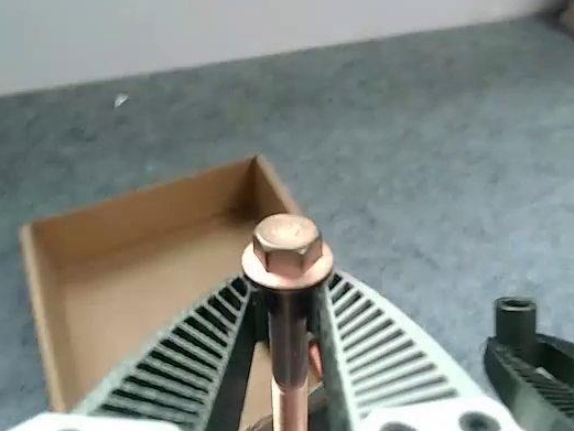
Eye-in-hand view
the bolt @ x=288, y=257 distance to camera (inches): 4.5
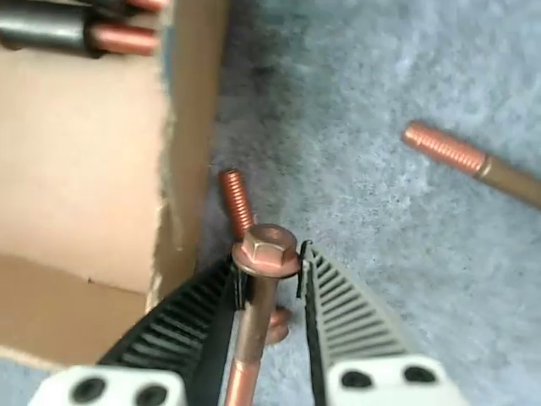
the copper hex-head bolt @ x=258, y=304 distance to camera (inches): 4.8
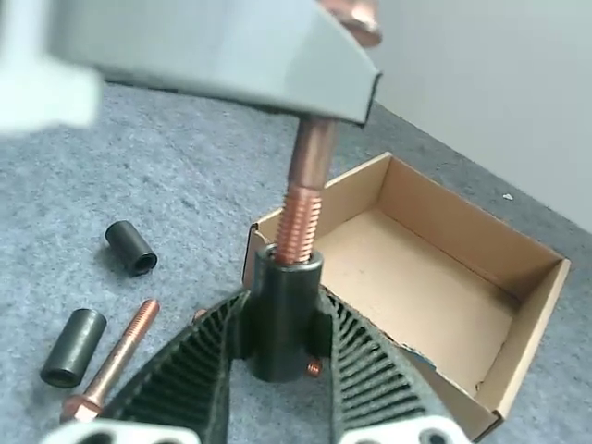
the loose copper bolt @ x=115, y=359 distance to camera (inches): 7.9
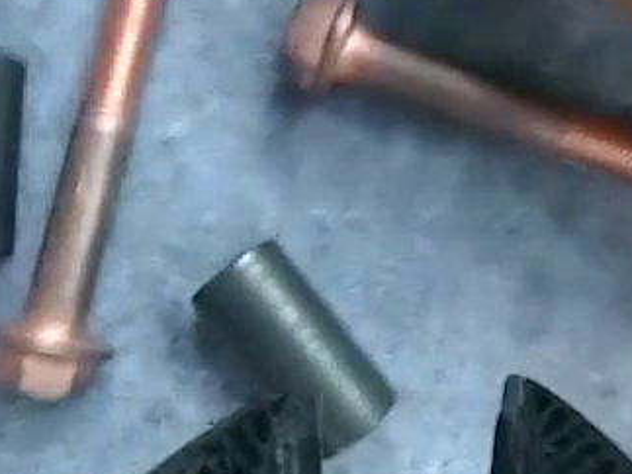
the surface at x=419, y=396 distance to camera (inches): 6.0
